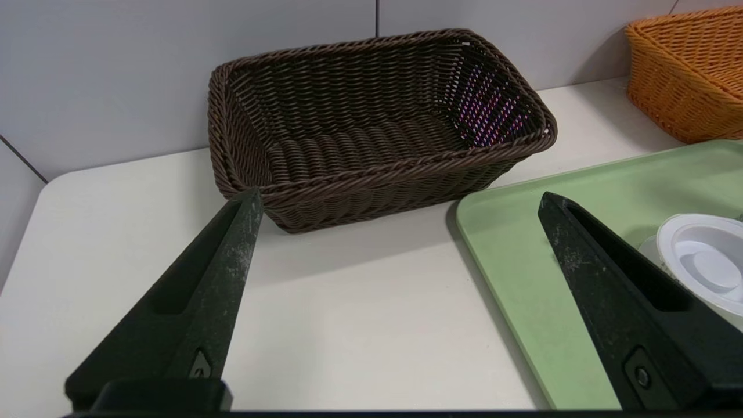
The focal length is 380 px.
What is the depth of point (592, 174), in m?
0.424
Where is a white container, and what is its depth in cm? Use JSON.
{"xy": [695, 248], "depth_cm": 34.4}
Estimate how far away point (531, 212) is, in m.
0.392
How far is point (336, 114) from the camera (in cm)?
44.8
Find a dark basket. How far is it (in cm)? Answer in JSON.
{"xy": [372, 126], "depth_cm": 46.5}
